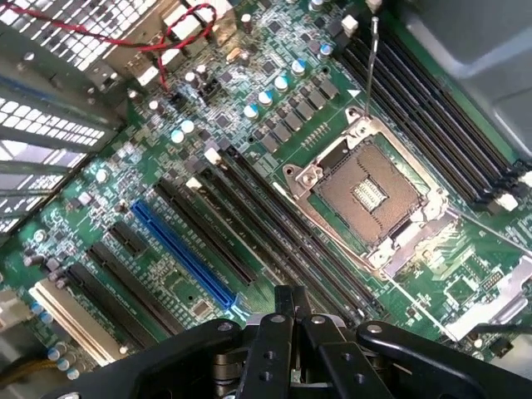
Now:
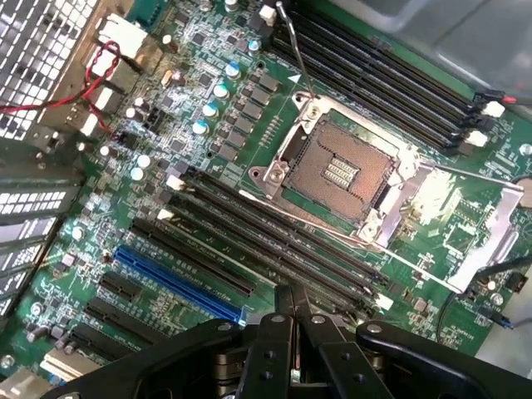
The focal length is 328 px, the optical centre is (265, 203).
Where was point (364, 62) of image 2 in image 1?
[423, 98]
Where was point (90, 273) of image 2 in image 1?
[101, 217]
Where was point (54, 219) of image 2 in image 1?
[83, 155]
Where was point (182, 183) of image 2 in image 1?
[219, 158]
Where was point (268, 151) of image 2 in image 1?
[308, 154]
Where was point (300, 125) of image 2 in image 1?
[345, 139]
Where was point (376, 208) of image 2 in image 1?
[393, 238]
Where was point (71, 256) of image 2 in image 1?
[89, 196]
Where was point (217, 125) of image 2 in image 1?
[267, 114]
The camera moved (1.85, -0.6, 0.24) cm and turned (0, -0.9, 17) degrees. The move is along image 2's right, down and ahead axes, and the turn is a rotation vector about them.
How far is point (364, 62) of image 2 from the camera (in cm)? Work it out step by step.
Same point in image 1: (423, 98)
Lens distortion: small
Without the rotation = (423, 98) rotated by (0, 0.9, -17) degrees = (391, 55)
Parallax in x = 391 - 364 = 27 px
Pixels from centre = 391 - 265 = 126 px
Depth = (focal length * move right - pixels from centre * move ahead) / parallax = (328 * 1.85 - 126 * 0.24) / 27 = (606.8 - 30.24) / 27 = 576.56 / 27 = 21.4 cm
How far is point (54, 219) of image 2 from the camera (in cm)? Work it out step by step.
Same point in image 1: (83, 155)
Lens distortion: small
Without the rotation = (83, 155) rotated by (0, 0.9, -17) degrees = (84, 209)
Parallax in x = 84 - 54 = 30 px
Pixels from centre = 84 - 265 = -181 px
Depth = (focal length * move right - pixels from centre * move ahead) / parallax = (328 * 1.85 - (-181) * 0.24) / 30 = (606.8 - (-43.44)) / 30 = 650.24 / 30 = 21.7 cm
